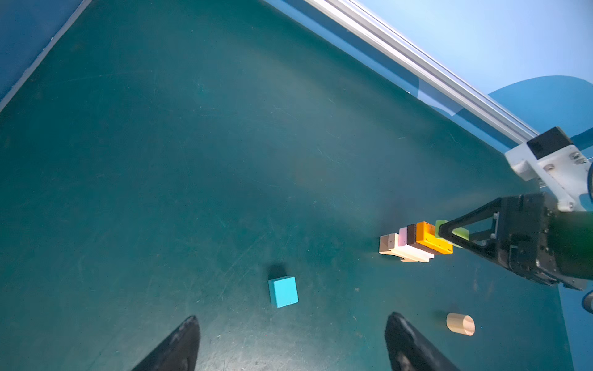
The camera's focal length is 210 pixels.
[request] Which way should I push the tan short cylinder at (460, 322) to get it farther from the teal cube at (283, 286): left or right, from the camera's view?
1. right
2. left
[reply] 1
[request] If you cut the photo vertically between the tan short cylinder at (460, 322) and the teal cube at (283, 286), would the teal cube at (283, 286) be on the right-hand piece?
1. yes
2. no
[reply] 2
